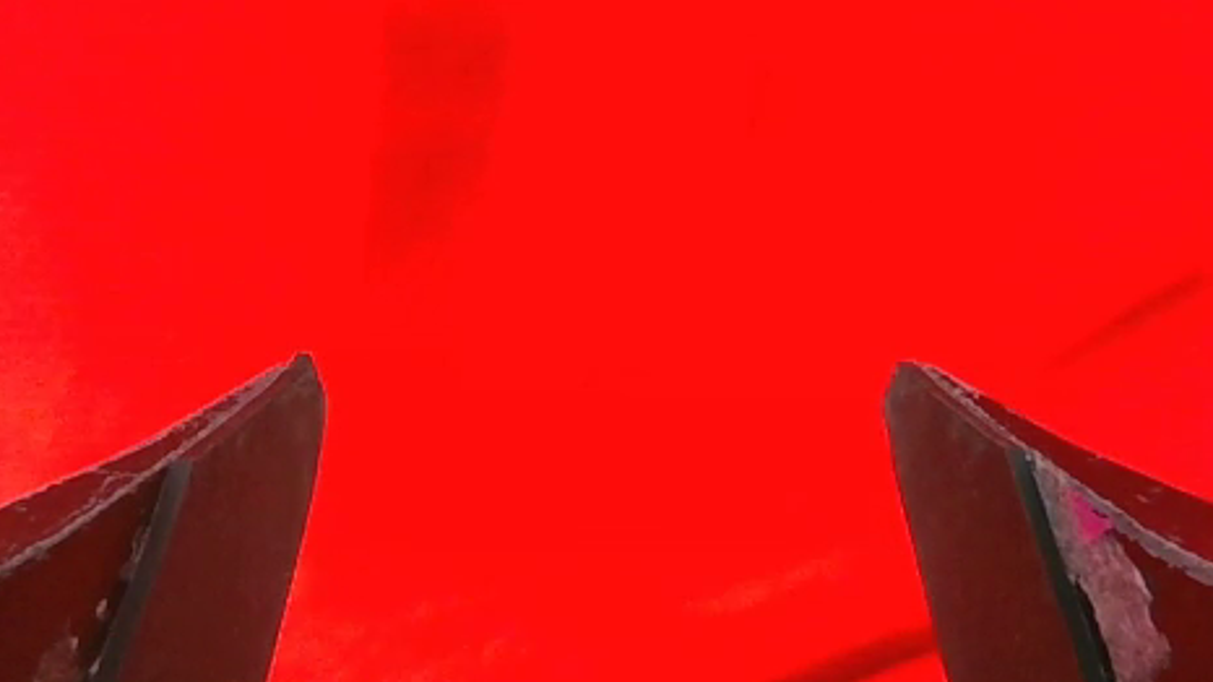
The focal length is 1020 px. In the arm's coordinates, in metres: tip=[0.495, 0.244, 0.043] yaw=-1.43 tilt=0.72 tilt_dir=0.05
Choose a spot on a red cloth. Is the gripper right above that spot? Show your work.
Red cloth: at (623, 35)
Where the gripper would land: (589, 344)
Gap right in the picture: about 0.005 m
Gap up in the picture: about 0.052 m
Picture right, in the arm's axes = (cos(yaw), sin(yaw)) = (cos(-1.43), sin(-1.43)) = (0.140, -0.990)
Picture up, in the arm's axes = (-sin(yaw), cos(yaw)) = (0.990, 0.140)
Move = gap right * picture right + gap up * picture up = 0.005 * (0.140, -0.990) + 0.052 * (0.990, 0.140) = (0.052, 0.002) m
New position = tip + move = (0.495, 0.244) + (0.052, 0.002) = (0.547, 0.246) m
Distance to move = sqrt(0.052^2 + 0.002^2) = 0.052 m
Lined up (within 0.02 m)? 0.052 >= 0.02, so no
